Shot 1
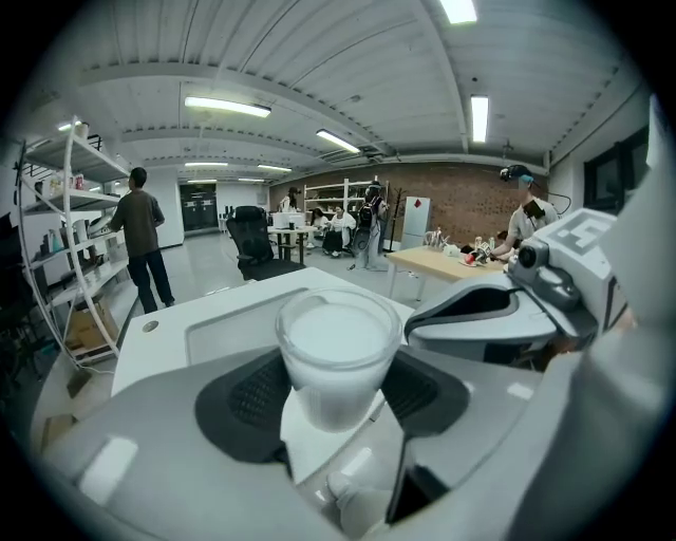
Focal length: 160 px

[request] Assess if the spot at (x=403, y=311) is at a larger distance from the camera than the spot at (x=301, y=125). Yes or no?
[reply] no
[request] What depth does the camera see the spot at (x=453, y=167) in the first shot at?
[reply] The spot at (x=453, y=167) in the first shot sits about 9 feet away.
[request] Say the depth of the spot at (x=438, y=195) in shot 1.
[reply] 10 feet, roughly.
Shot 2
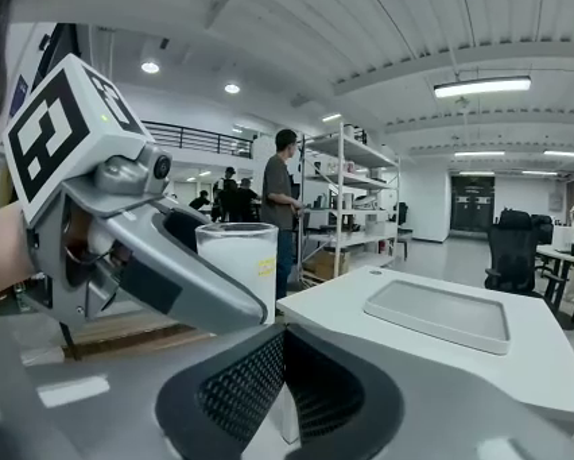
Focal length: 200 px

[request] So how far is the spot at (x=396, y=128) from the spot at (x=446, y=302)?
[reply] About 13 feet.
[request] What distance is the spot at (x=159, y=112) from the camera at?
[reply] Roughly 18 feet from the viewpoint.
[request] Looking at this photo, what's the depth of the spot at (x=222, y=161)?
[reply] About 24 feet.
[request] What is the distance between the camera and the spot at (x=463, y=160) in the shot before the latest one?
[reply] 7 feet or so.
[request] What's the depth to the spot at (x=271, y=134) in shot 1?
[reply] 9 feet from the camera.
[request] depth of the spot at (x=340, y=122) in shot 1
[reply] Approximately 7 feet.
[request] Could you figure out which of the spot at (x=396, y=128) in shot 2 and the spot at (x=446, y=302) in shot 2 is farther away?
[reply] That's the spot at (x=396, y=128) in shot 2.
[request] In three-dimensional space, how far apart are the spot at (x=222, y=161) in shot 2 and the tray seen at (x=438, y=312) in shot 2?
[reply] The distance is about 26 feet.
